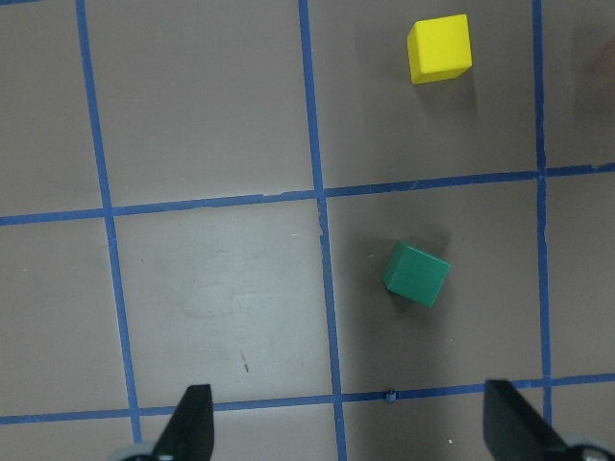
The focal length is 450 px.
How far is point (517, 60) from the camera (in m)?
0.473
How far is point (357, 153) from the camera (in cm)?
48.7
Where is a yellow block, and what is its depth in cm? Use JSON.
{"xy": [438, 42], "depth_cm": 42.5}
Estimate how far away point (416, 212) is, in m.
0.493
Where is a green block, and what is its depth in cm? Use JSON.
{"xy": [415, 274], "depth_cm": 44.8}
